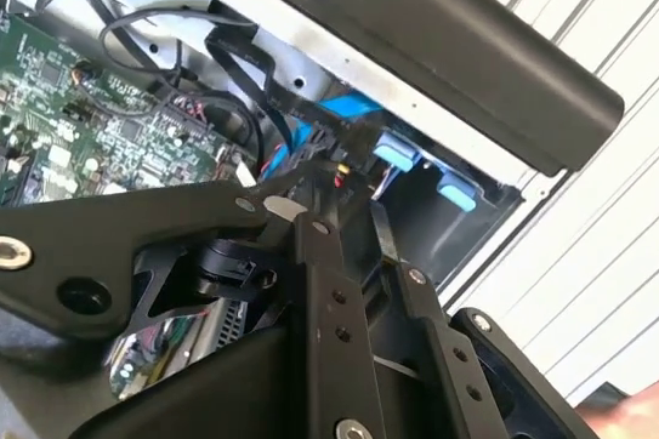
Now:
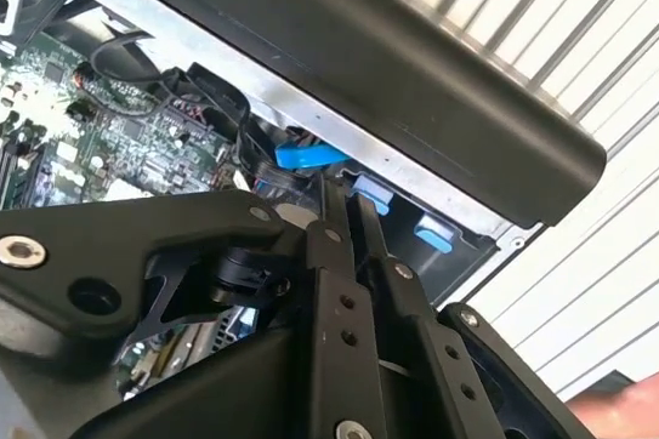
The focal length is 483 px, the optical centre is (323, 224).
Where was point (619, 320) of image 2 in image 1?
[617, 321]
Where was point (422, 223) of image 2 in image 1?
[445, 182]
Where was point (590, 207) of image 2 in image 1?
[584, 203]
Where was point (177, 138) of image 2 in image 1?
[176, 138]
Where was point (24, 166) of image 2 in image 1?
[15, 169]
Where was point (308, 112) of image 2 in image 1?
[338, 55]
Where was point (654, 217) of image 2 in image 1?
[645, 211]
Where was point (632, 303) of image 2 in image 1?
[629, 302]
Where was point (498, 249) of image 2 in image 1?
[522, 200]
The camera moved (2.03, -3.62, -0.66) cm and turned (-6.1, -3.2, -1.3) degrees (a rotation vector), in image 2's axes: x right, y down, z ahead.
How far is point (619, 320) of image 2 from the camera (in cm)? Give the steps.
In image 1: (617, 321)
Lens distortion: small
Without the rotation = (617, 321) rotated by (6.1, 3.2, 1.3) degrees = (648, 278)
Disparity in y = 278 - 320 = -42 px
Pixels from centre = 278 - 224 = 54 px
Depth = (focal length · move down - pixels from centre · move ahead) / disparity = (483 · (-3.62) - 54 · (-0.66)) / (-42) = (-1748.46 - (-35.64)) / (-42) = -1712.82 / (-42) = 40.8 cm
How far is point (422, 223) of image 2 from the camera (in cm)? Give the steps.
In image 1: (445, 182)
Lens distortion: small
Without the rotation = (445, 182) rotated by (6.1, 3.2, 1.3) degrees = (478, 132)
Disparity in y = 132 - 223 = -91 px
Pixels from centre = 132 - 224 = -92 px
Depth = (focal length · move down - pixels from centre · move ahead) / disparity = (483 · (-3.62) - (-92) · (-0.66)) / (-91) = (-1748.46 - 60.72) / (-91) = -1809.18 / (-91) = 19.9 cm
